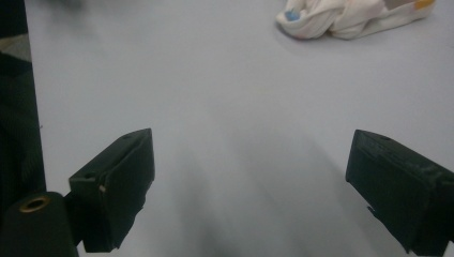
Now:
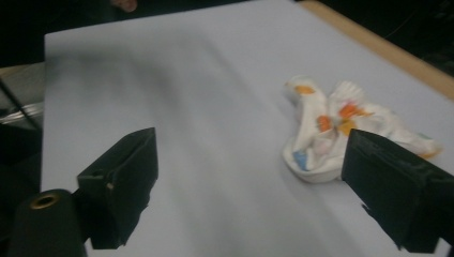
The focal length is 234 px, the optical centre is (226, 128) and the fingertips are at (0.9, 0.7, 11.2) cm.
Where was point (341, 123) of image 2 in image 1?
out of view
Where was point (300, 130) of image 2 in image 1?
out of view
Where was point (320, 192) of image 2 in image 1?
[316, 48]
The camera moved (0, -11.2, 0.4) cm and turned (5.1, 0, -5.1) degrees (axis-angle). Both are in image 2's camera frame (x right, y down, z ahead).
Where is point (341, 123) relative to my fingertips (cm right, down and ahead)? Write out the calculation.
In image 1: out of view, so can't triangulate
Estimated depth ~ 22.1 cm
Right of the camera = (x - centre x) * depth / focal length = (341 - 226) * 22.1 / 234 = 10.9 cm
Down from the camera = (y - centre y) * depth / focal length = (123 - 128) * 22.1 / 234 = -0.5 cm
Offset = (right, down, depth) - fingertips = (10.9, -0.5, 22.1) - (0.9, 0.7, 11.2) = (10.0, -1.2, 10.9) cm
Between the fingers? no
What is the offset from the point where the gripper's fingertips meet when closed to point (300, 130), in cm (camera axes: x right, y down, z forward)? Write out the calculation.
In image 1: out of view, so can't triangulate
Estimated depth ~ 23.8 cm
Right of the camera = (x - centre x) * depth / focal length = (300 - 226) * 23.8 / 234 = 7.5 cm
Down from the camera = (y - centre y) * depth / focal length = (130 - 128) * 23.8 / 234 = 0.2 cm
Offset = (right, down, depth) - fingertips = (7.5, 0.2, 23.8) - (0.9, 0.7, 11.2) = (6.6, -0.5, 12.6) cm
Between the fingers? no
